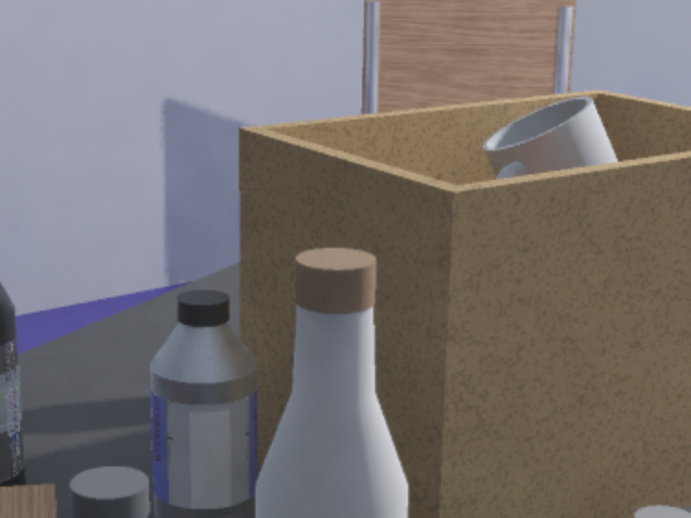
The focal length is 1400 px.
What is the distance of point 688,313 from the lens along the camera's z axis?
81.1 centimetres

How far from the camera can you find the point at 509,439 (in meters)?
0.749

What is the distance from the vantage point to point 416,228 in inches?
28.07

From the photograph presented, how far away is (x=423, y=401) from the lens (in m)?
0.728

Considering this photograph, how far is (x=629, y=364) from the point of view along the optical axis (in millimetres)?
791

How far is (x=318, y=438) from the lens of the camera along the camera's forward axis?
0.523 m

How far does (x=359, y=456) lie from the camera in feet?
1.719
